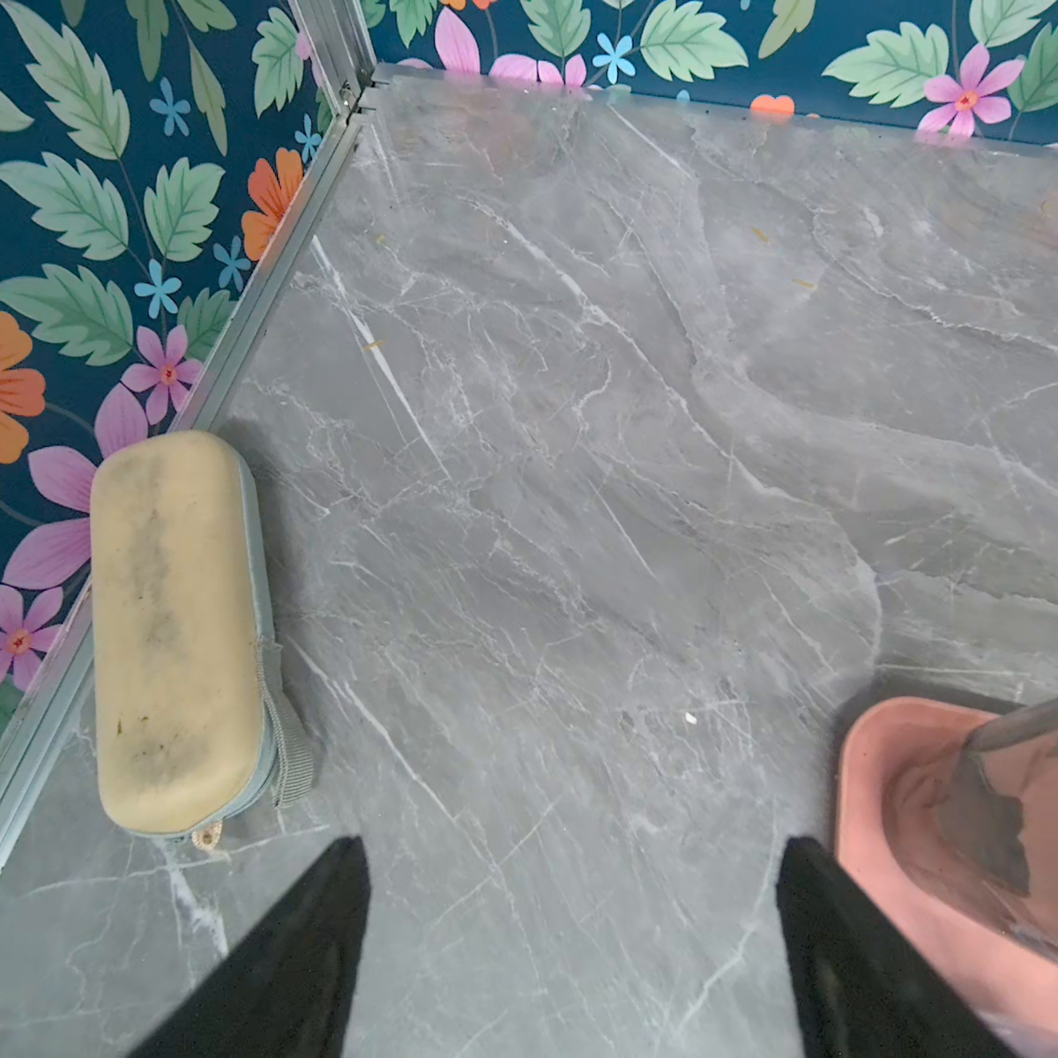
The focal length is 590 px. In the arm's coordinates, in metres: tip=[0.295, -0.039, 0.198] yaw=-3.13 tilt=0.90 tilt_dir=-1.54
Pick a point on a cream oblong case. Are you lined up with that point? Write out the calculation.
Cream oblong case: at (197, 725)
Going straight down, the gripper lands at: (583, 848)
Offset right in the picture ≈ -0.160 m
Offset up in the picture ≈ 0.046 m
Picture right, in the arm's axes = (cos(yaw), sin(yaw)) = (cos(-3.13), sin(-3.13)) = (-1.000, -0.012)
Picture up, in the arm's axes = (-sin(yaw), cos(yaw)) = (0.012, -1.000)
Move = offset right * picture right + offset up * picture up = -0.160 * (-1.000, -0.012) + 0.046 * (0.012, -1.000) = (0.161, -0.044) m
New position = tip + move = (0.295, -0.039) + (0.161, -0.044) = (0.456, -0.083) m
Length of the move = sqrt(0.161^2 + (-0.044)^2) = 0.167 m
Lined up (within 0.02 m)? 0.167 >= 0.02, so no
